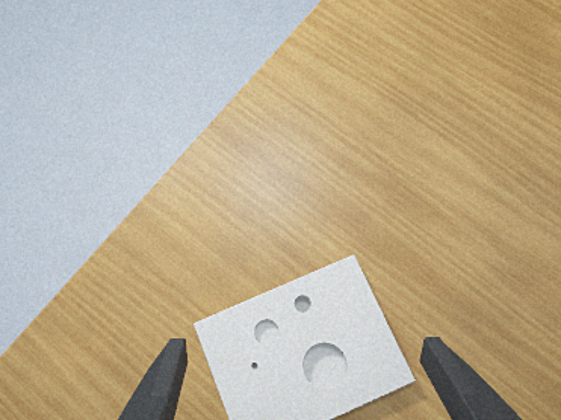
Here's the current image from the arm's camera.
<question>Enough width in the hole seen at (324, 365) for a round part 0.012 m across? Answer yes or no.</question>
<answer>Yes.</answer>
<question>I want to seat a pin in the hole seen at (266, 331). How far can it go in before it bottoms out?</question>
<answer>0.005 m.</answer>
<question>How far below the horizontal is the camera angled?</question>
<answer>74 deg.</answer>
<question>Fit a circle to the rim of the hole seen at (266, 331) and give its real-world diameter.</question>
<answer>0.015 m.</answer>
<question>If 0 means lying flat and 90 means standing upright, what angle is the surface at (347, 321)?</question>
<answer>0 deg.</answer>
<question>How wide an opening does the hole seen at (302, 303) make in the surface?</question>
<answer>0.010 m.</answer>
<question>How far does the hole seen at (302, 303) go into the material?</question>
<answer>0.008 m.</answer>
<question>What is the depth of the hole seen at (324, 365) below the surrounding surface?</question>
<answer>0.007 m.</answer>
